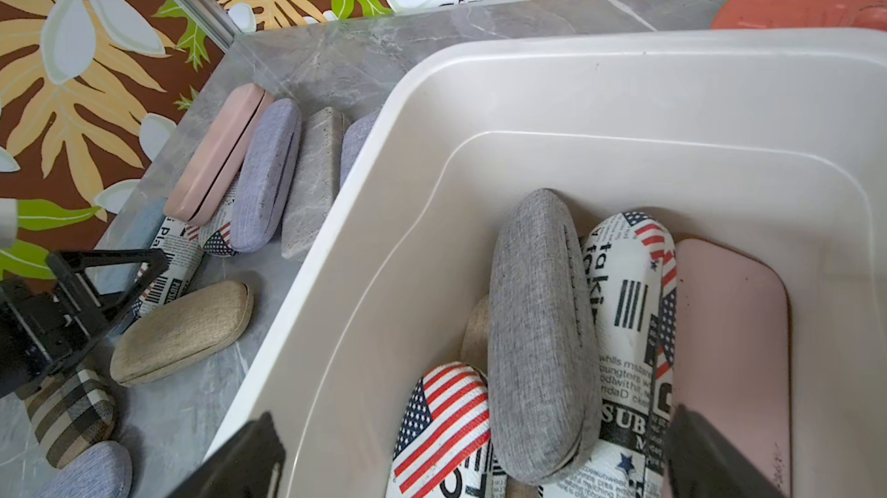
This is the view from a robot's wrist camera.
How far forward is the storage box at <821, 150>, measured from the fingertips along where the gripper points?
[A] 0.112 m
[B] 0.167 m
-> [A] 0.112 m
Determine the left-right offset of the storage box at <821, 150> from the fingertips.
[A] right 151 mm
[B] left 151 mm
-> [A] right 151 mm
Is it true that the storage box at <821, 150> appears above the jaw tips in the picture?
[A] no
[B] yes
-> [B] yes
